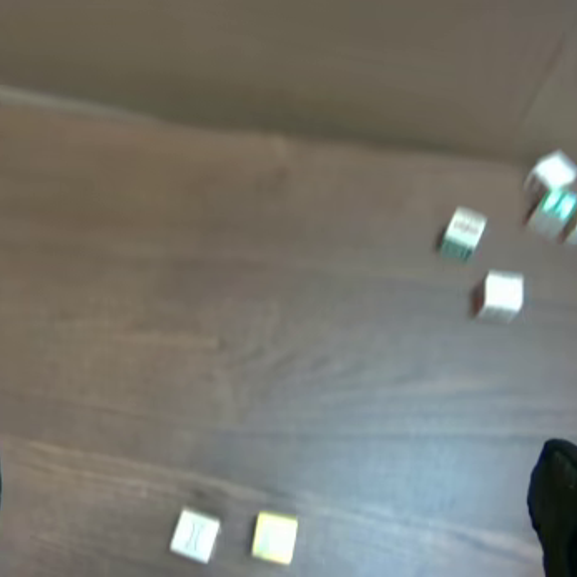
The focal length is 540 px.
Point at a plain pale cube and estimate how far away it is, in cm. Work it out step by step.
Position in the image: (197, 532)
Edges: (175, 529), (214, 542)
Span in pixels = √((214 - 175)² + (542 - 529)²) = 41 px
Real span ≈ 3.1 cm
Distance = focal length × real span / span in pixels = 540 × 3.1 / 41 = 40.8 cm
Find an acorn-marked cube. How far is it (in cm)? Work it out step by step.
Position in the image: (499, 291)
Edges: (498, 271), (498, 321)
Span in pixels = 321 - 271 = 50 px
Real span ≈ 4.5 cm
Distance = focal length × real span / span in pixels = 540 × 4.5 / 50 = 48.6 cm
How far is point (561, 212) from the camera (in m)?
0.510
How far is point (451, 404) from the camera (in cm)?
46.5
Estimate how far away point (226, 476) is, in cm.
44.9
